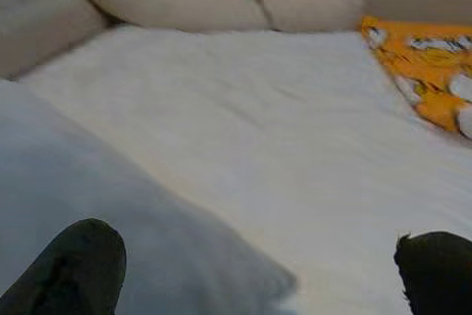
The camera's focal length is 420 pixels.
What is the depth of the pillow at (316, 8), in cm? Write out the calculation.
Real size ≈ 25.2 cm
Opposite edges: (264, 8), (362, 8)
Size in the image = 362 - 264 = 98 px
Depth = focal length · real size / size in the image = 420 · 25.2 / 98 = 108.0 cm
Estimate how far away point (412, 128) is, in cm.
60.6
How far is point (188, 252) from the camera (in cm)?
22.4
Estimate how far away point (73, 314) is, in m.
0.071
